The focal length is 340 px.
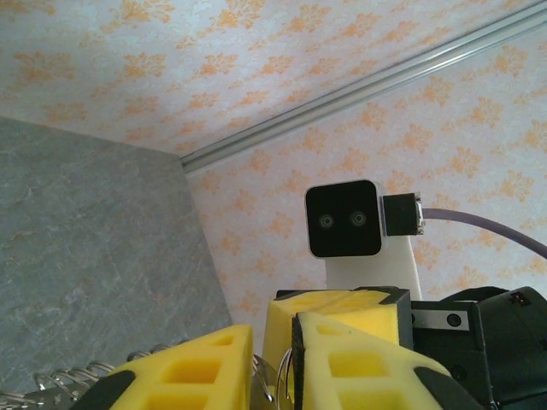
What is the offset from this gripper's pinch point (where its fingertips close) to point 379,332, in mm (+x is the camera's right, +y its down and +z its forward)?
(34, 5, 12)

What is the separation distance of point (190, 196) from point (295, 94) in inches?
11.73

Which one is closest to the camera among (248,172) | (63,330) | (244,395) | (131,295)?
(244,395)

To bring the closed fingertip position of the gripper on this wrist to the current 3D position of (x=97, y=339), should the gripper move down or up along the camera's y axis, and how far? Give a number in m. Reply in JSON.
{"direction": "down", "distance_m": 0.122}

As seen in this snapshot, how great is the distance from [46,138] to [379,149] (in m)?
0.550

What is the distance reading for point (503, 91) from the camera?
59.3 centimetres

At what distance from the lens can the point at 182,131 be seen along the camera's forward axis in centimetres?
60.4

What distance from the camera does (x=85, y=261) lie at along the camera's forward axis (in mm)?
410

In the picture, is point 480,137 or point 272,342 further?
point 480,137

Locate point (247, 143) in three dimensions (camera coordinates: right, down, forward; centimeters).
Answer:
(-4.6, -13.0, 70.9)

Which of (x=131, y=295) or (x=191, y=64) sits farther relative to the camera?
(x=131, y=295)

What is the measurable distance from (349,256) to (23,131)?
0.408 meters

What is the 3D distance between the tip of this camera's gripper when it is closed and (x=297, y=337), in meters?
0.012

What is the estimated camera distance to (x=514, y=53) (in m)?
0.587

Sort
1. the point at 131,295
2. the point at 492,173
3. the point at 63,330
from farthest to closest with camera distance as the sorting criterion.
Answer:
the point at 492,173 → the point at 131,295 → the point at 63,330

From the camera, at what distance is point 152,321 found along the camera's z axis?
483 millimetres

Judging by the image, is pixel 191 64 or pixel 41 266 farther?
pixel 191 64

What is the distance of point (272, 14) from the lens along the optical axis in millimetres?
367

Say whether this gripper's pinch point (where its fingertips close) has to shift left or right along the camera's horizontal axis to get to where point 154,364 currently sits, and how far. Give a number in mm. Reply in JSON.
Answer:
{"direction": "left", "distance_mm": 24}

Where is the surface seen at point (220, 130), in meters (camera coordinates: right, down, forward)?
(-0.097, -0.149, 0.661)

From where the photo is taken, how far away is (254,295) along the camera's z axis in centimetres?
73.7

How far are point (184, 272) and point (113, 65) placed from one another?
1.181 feet

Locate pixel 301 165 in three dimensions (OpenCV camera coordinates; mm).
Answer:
(66, -84, 701)

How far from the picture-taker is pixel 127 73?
382 mm

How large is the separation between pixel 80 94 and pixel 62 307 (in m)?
0.243

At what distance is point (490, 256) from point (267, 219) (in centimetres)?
42.8

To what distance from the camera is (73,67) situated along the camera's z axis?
1.115ft
